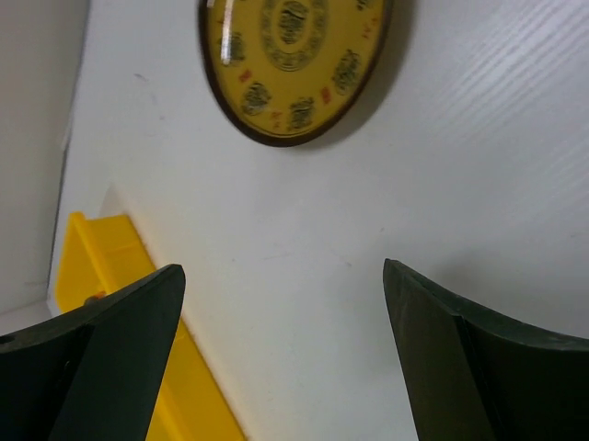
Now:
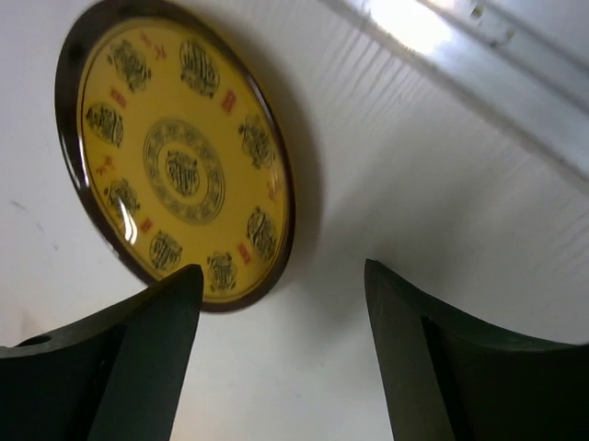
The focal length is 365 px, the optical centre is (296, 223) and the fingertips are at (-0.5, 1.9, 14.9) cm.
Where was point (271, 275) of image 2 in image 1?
[346, 104]
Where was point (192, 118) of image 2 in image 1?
out of view
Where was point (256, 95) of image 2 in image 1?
out of view
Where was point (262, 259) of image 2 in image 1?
[341, 95]
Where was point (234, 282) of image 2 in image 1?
[310, 121]
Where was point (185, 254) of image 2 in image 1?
[272, 101]
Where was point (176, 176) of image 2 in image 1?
[285, 25]
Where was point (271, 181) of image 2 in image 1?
[368, 21]
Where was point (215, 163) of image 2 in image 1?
[324, 8]
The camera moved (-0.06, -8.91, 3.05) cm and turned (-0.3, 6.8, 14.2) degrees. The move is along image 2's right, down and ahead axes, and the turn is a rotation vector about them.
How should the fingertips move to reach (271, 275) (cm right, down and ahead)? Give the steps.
Same point in image 1: (346, 104)
Lens distortion: small
Without the rotation = (346, 104) rotated by (0.3, -6.8, -14.2) degrees = (272, 99)
Disparity in y = 99 - 275 = -176 px
Pixels from centre = 99 - 223 = -124 px
Depth = (focal length * move down - pixels from centre * move ahead) / disparity = (365 * (-8.91) - (-124) * 3.05) / (-176) = (-3252.15 - (-378.2)) / (-176) = -2873.95 / (-176) = 16.3 cm
Right of the camera = (x - centre x) * depth / focal length = (271 - 296) * 16.3 / 365 = -1.1 cm
Down from the camera = (y - centre y) * depth / focal length = (275 - 223) * 16.3 / 365 = 2.3 cm
From the fingertips = (right, down, depth) - fingertips = (-1.1, 2.3, 16.3) - (-0.5, 1.9, 14.9) = (-0.6, 0.4, 1.4) cm
If I closed now, would that point be between the fingertips? maybe
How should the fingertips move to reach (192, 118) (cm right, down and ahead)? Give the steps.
Same point in image 1: out of view, so can't triangulate
Depth by eye ≈ 16.2 cm
Right of the camera = (x - centre x) * depth / focal length = (192 - 296) * 16.2 / 365 = -4.6 cm
Down from the camera = (y - centre y) * depth / focal length = (118 - 223) * 16.2 / 365 = -4.7 cm
From the fingertips = (right, down, depth) - fingertips = (-4.6, -4.7, 16.2) - (-0.5, 1.9, 14.9) = (-4.1, -6.6, 1.3) cm
If I closed now, would that point be between the fingertips? no
